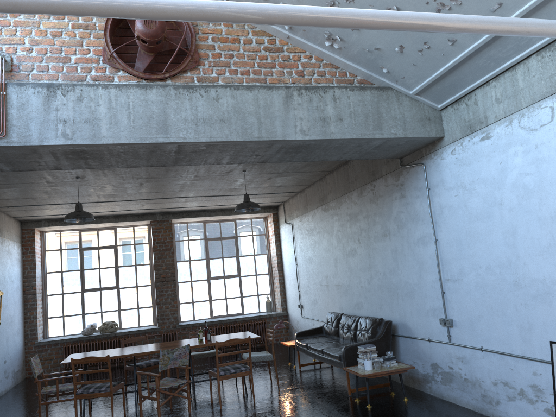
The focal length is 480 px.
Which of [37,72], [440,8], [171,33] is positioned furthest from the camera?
[171,33]

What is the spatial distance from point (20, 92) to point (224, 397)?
5463 mm

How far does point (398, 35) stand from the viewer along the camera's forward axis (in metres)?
5.15

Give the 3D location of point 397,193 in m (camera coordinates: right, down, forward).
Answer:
(1.84, -0.23, 7.41)

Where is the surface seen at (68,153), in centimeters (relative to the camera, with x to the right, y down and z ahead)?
(-230, -61, 529)

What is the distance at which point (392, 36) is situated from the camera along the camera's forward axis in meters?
5.20

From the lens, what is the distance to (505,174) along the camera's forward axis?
5178mm

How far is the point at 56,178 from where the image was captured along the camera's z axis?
8267mm

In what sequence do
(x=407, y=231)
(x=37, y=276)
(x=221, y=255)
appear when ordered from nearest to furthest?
(x=407, y=231), (x=37, y=276), (x=221, y=255)

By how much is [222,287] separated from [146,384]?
23.1 feet

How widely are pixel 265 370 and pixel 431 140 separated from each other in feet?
19.3

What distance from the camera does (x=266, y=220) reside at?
14.7 m

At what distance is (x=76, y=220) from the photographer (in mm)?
8457

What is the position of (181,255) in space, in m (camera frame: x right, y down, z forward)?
(-2.83, 1.37, 14.04)

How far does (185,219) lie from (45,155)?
842cm

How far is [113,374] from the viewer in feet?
36.3

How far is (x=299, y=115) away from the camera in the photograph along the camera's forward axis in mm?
5695

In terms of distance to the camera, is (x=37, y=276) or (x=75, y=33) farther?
(x=37, y=276)

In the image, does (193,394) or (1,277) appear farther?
(1,277)

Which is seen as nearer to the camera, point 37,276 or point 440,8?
point 440,8

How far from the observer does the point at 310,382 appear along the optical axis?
27.3ft

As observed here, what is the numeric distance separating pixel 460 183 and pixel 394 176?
5.27 ft

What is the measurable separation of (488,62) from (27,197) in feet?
28.1
